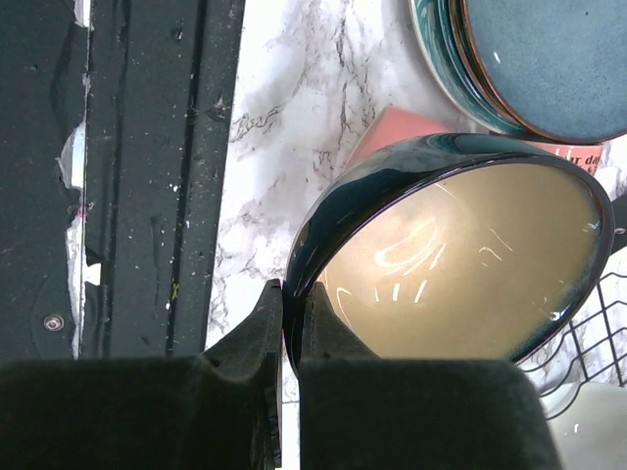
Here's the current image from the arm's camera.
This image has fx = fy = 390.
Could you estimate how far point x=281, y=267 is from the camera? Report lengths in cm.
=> About 29.9 centimetres from the camera.
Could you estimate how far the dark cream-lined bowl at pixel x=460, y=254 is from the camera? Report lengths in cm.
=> About 17.0 centimetres from the camera.
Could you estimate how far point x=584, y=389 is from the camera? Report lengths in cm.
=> About 39.1 centimetres from the camera.
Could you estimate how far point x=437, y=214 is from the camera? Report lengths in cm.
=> About 16.0 centimetres from the camera.
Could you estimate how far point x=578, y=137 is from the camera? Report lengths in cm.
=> About 26.7 centimetres from the camera.
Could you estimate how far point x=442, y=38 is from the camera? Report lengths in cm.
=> About 24.5 centimetres from the camera.
